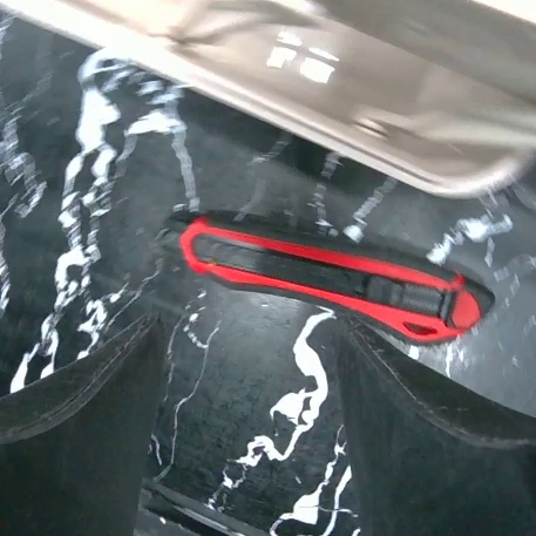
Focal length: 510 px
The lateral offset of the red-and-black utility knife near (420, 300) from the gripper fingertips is 8.0 centimetres right.
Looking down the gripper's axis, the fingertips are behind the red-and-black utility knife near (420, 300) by 5.5 centimetres.
